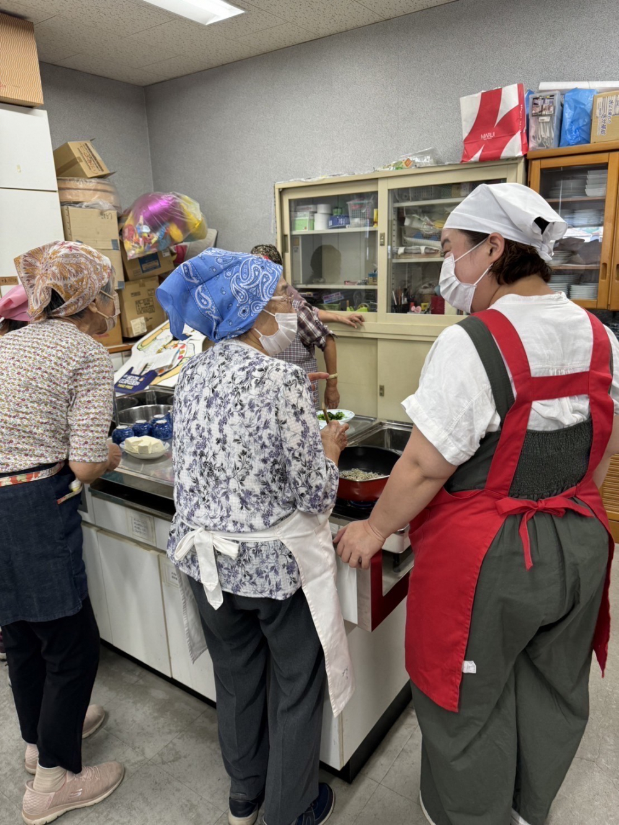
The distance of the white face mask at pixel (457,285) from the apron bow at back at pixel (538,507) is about 0.54 metres.
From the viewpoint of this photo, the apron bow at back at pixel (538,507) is 1.72 metres away.
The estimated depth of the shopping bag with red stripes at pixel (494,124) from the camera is 3.06 metres.
